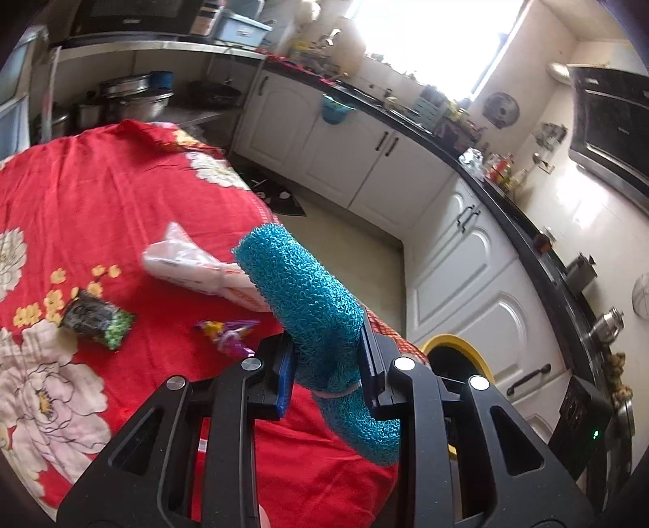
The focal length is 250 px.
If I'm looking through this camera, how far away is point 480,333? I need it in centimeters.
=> approx. 62.3 cm
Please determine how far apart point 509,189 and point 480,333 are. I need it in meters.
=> approx. 1.238 m
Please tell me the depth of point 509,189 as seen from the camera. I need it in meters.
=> approx. 1.296 m
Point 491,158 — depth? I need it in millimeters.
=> approx. 1385 mm
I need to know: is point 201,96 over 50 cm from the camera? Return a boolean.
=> true
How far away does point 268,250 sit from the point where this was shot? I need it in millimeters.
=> approx. 95 mm
